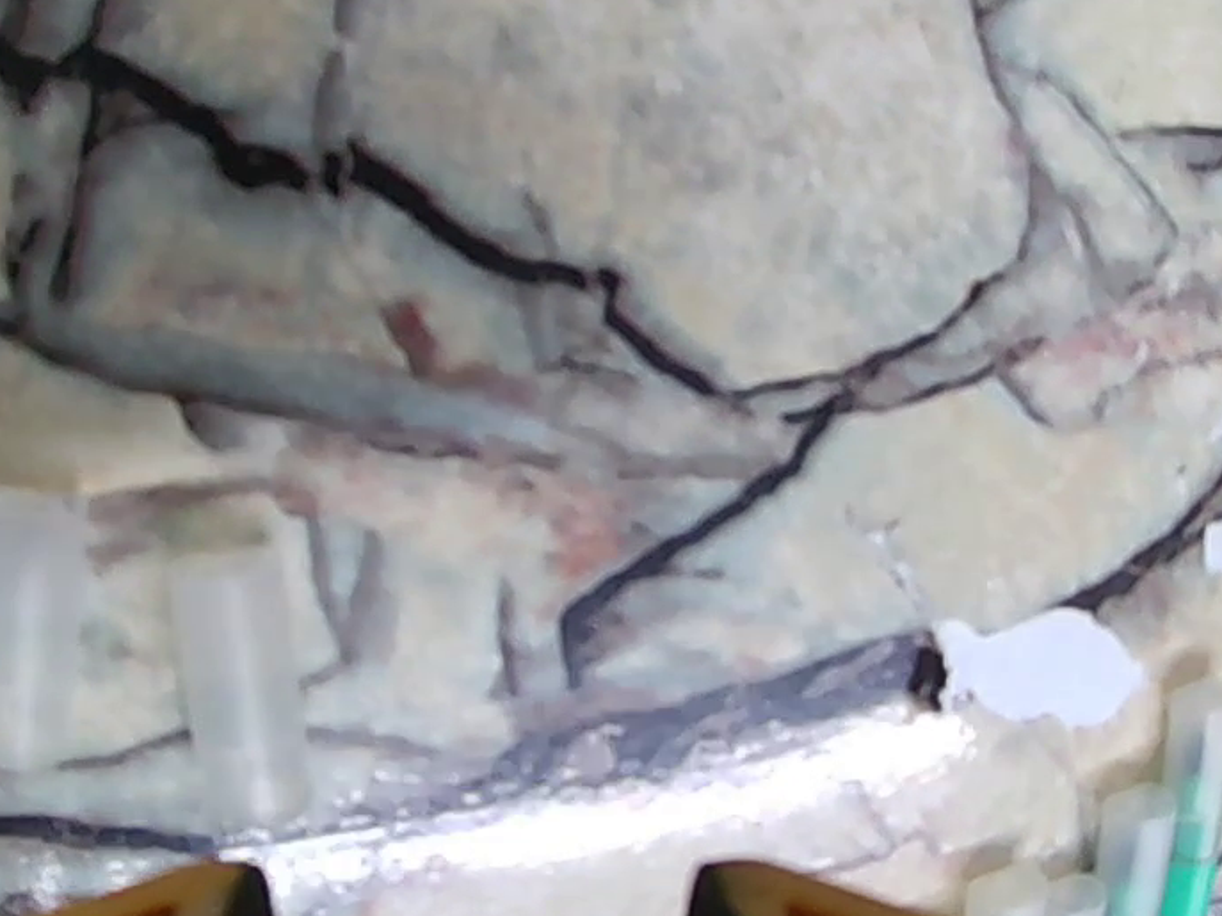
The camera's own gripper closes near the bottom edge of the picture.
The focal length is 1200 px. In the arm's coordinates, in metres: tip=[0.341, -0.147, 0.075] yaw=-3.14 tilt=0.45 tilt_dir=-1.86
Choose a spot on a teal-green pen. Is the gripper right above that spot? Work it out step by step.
Teal-green pen: pixel (1201, 715)
Where the gripper would land: (355, 636)
Offset right in the image ≈ 0.152 m
Offset up in the image ≈ -0.030 m
Image right, in the arm's axes = (cos(yaw), sin(yaw)) = (cos(-3.14), sin(-3.14)) = (-1.000, -0.002)
Image up, in the arm's axes = (-sin(yaw), cos(yaw)) = (0.002, -1.000)
Move = offset right × image right + offset up × image up = 0.152 × (-1.000, -0.002) + (-0.030) × (0.002, -1.000) = (-0.152, 0.030) m
Target = tip + move = (0.341, -0.147) + (-0.152, 0.030) = (0.189, -0.117) m
Length of the move = √((-0.152)² + 0.030²) = 0.155 m
Lined up (within 0.02 m)? 0.155 ≥ 0.02, so no
